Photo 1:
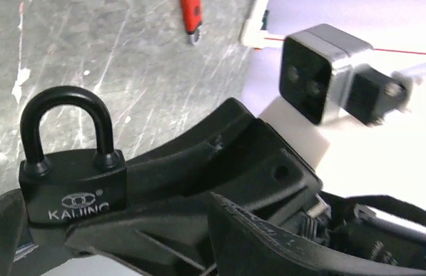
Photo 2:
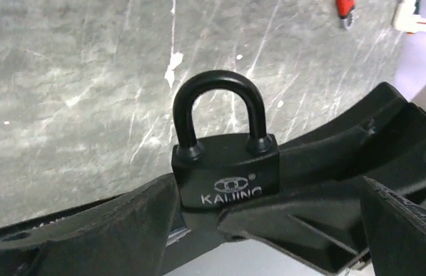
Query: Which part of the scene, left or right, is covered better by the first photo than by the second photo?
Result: right
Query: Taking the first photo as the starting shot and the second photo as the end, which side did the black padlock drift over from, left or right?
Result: left
